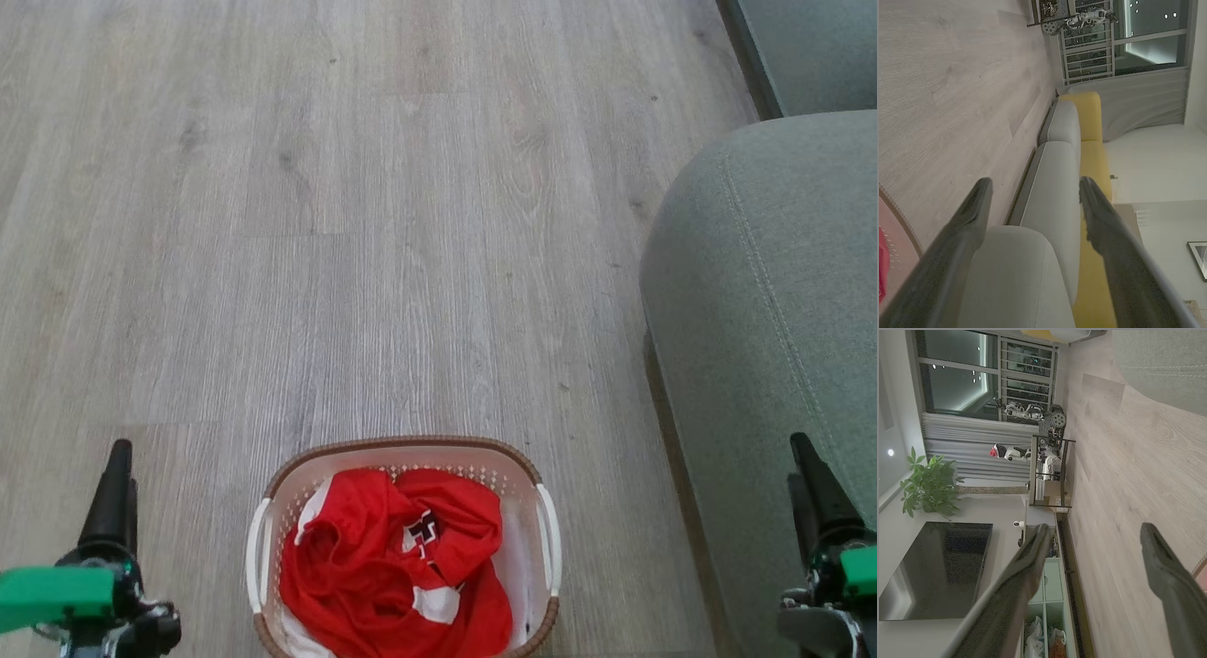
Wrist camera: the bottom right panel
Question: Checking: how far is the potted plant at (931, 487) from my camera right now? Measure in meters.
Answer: roughly 3.768 meters

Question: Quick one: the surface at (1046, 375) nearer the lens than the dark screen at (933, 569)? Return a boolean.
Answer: false

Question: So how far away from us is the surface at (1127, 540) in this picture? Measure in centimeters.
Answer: roughly 105.6 centimeters

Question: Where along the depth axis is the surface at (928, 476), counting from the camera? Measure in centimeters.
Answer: roughly 384.7 centimeters

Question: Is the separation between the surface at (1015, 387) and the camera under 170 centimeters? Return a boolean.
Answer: false

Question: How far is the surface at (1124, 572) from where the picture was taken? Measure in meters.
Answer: roughly 1.081 meters

